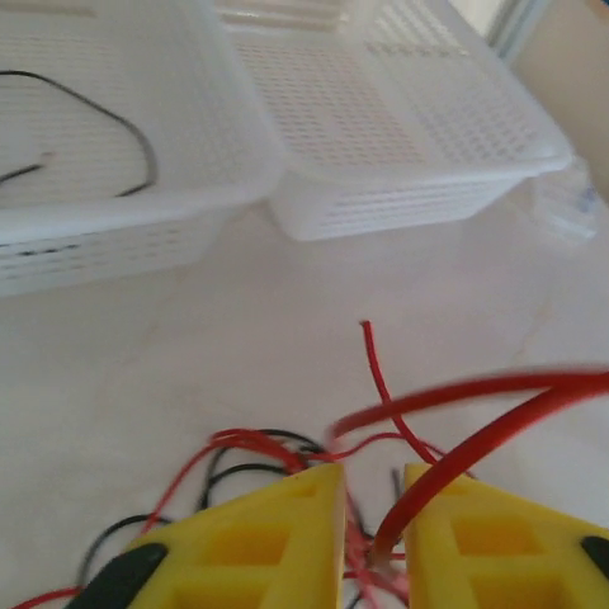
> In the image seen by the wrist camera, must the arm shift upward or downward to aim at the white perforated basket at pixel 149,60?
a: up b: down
a: up
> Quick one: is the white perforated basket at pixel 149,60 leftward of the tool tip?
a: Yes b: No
a: Yes
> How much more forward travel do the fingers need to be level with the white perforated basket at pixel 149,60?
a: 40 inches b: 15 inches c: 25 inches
b: 15 inches
